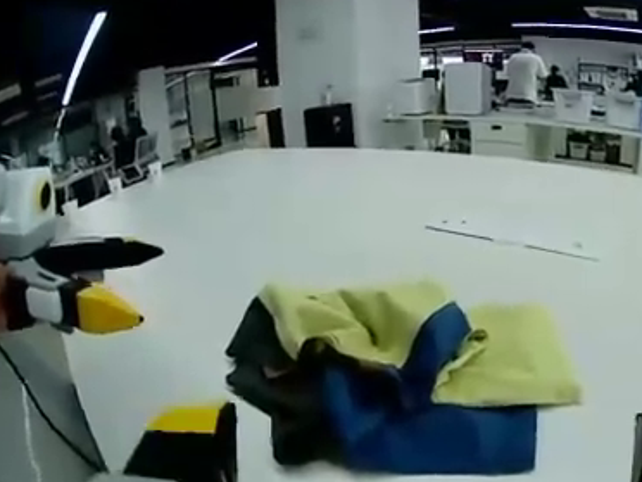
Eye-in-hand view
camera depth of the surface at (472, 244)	0.51 m
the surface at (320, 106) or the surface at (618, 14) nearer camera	the surface at (320, 106)
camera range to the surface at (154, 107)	6.03 m
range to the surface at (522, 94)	3.59 m
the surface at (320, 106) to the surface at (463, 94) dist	1.28 m
